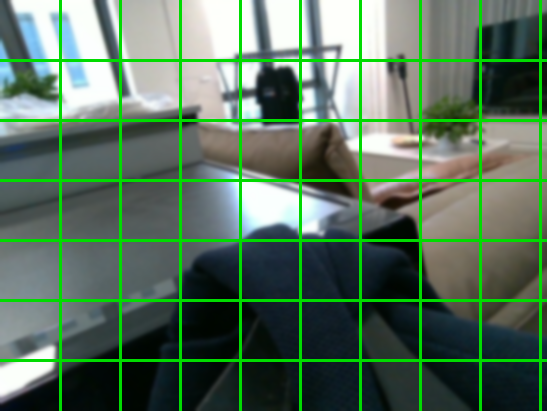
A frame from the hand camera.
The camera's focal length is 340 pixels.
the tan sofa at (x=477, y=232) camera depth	55 cm
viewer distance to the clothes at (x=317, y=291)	7 cm
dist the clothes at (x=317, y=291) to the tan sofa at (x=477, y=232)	58 cm
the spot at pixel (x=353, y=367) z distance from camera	6 cm
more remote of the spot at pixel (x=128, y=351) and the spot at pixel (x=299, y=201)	the spot at pixel (x=299, y=201)
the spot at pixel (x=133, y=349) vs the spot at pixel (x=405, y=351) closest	the spot at pixel (x=405, y=351)
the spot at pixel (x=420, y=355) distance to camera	8 cm
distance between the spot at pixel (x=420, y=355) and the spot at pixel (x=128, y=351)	17 cm
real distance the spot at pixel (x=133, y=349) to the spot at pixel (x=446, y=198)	76 cm
